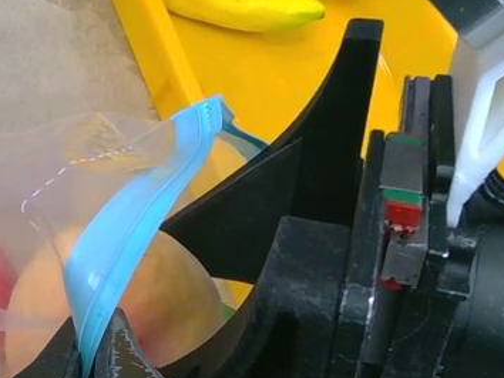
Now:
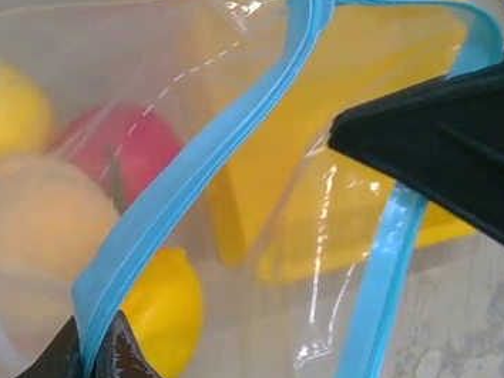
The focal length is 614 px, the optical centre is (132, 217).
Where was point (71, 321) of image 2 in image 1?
on the gripper
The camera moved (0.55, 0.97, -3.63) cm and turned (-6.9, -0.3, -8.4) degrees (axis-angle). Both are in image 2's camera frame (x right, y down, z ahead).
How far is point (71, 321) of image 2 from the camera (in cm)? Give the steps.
In image 1: it moves with the camera, so can't triangulate
Depth by eye ~ 13.2 cm
